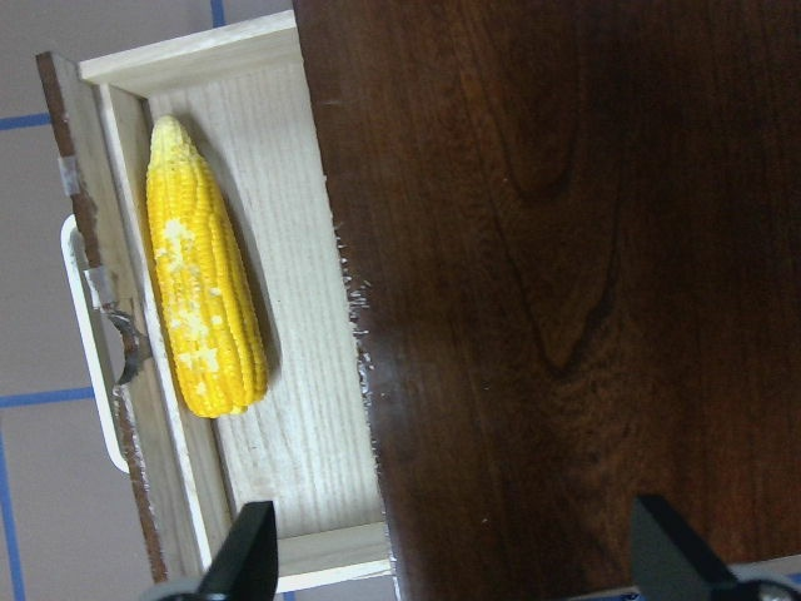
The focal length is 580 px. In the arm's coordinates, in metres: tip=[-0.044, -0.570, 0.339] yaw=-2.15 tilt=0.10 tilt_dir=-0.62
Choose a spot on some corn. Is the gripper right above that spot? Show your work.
Corn: at (204, 293)
Where the gripper would land: (430, 414)
Gap right in the image ≈ -0.126 m
Gap up in the image ≈ 0.062 m
Image right, in the arm's axes = (cos(yaw), sin(yaw)) = (cos(-2.15), sin(-2.15)) = (-0.547, -0.837)
Image up, in the arm's axes = (-sin(yaw), cos(yaw)) = (0.837, -0.547)
Move = gap right · image right + gap up · image up = -0.126 · (-0.547, -0.837) + 0.062 · (0.837, -0.547) = (0.121, 0.072) m
New position = tip + move = (-0.044, -0.570) + (0.121, 0.072) = (0.077, -0.498) m
Distance to move = √(0.121² + 0.072²) = 0.141 m
Lined up (within 0.02 m)? 0.141 ≥ 0.02, so no
